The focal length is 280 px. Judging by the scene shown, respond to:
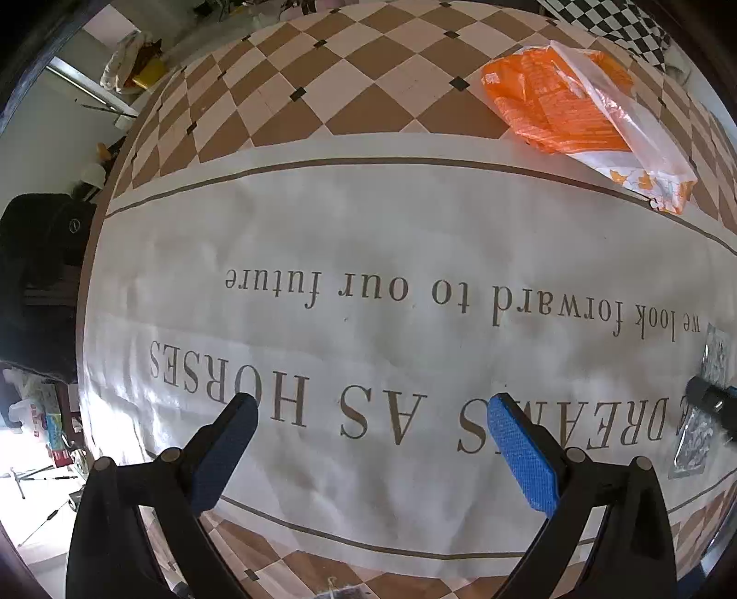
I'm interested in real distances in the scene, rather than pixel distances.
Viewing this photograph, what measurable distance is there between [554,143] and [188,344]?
0.917ft

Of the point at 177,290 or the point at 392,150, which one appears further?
the point at 177,290

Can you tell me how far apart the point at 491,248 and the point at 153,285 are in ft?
0.837

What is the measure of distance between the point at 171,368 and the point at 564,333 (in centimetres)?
26.5

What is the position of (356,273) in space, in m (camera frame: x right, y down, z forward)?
(-0.008, -0.022, 0.154)

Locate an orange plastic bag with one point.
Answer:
[585, 110]

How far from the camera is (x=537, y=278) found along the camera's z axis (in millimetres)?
134

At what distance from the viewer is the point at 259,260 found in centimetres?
16.7

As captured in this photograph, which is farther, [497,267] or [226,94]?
[226,94]

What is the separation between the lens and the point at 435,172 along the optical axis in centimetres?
15.1

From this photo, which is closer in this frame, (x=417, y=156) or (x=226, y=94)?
(x=417, y=156)

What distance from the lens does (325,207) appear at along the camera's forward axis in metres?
0.161

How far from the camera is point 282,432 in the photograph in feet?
0.503

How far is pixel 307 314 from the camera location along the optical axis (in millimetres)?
157

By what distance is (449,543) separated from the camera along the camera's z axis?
12.7cm

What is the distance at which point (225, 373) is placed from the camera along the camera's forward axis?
0.539 ft

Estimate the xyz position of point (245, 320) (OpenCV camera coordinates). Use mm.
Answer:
(-78, 4, 164)

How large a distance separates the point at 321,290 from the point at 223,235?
0.293ft
